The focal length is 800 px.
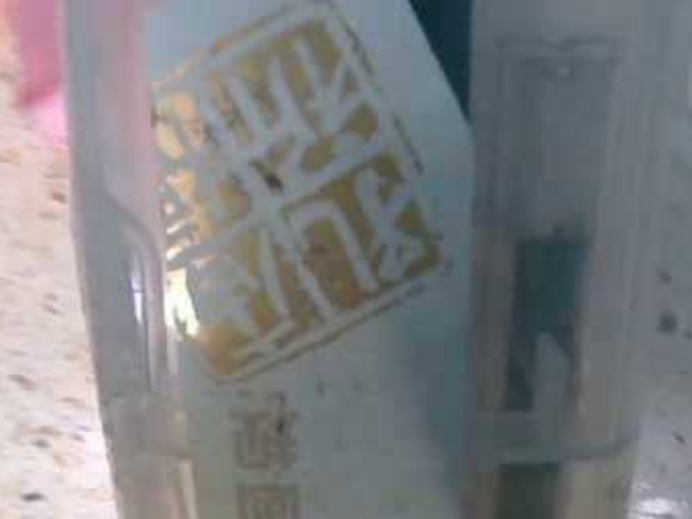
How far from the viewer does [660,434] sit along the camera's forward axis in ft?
0.48

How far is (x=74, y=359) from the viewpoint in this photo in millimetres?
180

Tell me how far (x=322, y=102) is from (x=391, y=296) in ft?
0.05

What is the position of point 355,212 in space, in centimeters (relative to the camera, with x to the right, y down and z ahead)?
(0.1, -0.4, 6.4)

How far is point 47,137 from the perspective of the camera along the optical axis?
0.576 ft

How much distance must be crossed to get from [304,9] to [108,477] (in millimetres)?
150

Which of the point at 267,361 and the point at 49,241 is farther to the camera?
the point at 49,241

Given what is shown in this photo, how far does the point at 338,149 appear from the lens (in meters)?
0.06

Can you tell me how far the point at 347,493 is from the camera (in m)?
0.07

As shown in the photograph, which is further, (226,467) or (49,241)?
(49,241)

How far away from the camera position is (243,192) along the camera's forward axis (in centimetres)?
6.4

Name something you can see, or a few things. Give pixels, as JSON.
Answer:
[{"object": "clear plastic case", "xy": [359, 363]}]

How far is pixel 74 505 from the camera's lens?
0.608 ft

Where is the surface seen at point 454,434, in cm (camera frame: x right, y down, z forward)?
(1.0, 1.5, 6.8)

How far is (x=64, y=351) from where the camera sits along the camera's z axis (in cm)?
18.1

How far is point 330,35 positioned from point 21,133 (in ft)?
0.44

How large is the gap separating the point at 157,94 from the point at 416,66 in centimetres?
2.0
